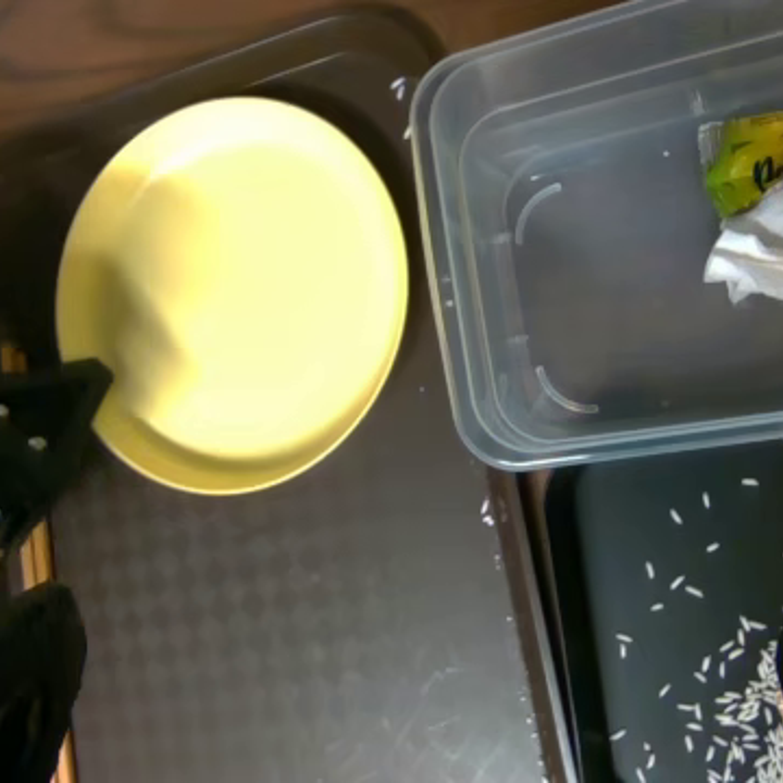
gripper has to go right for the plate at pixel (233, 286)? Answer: No.
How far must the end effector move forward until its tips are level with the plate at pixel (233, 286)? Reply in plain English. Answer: Something like 26.7 cm.
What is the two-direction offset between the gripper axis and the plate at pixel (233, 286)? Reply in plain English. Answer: You'd move 9.5 cm left and 2.8 cm down.
